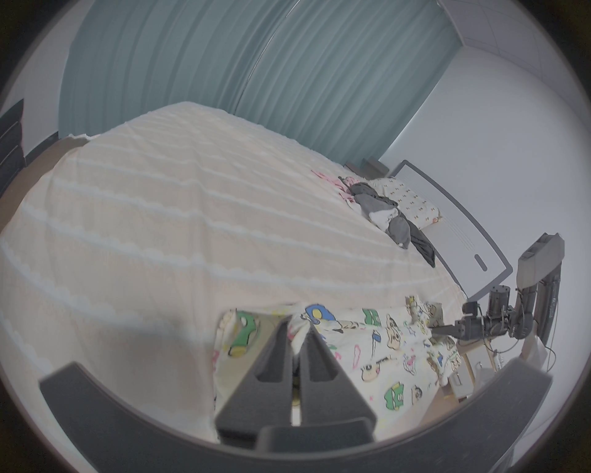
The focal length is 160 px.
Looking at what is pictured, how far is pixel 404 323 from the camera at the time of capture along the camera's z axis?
10.17 inches

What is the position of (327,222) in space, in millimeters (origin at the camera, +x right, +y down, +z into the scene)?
(84, -36, 399)

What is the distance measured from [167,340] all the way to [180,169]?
293 millimetres

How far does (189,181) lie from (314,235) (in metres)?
0.26

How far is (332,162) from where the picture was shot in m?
1.16

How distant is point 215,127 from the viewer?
0.52 m

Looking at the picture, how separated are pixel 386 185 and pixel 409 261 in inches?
42.02

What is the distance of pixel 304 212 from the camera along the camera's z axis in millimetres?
371

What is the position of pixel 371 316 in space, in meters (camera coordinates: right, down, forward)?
(0.116, 0.120, 0.211)

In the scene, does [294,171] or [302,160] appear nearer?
[294,171]

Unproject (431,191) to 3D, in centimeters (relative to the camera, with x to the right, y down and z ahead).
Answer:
(128.7, -43.0, 118.2)

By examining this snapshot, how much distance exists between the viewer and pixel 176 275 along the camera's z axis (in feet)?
0.47

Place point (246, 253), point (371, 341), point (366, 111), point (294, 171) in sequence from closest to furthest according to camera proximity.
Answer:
1. point (371, 341)
2. point (246, 253)
3. point (294, 171)
4. point (366, 111)

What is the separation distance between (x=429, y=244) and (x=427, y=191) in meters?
0.80

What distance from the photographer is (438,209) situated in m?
1.10

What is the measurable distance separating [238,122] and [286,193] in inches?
27.39

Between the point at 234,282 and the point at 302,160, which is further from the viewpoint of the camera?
the point at 302,160

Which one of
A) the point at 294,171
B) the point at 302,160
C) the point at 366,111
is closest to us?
the point at 294,171

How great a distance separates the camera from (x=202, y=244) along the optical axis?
0.18m

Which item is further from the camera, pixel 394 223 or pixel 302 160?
pixel 302 160

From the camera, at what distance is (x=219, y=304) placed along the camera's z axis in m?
0.15

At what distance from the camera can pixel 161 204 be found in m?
0.19

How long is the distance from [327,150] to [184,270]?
168.0 cm
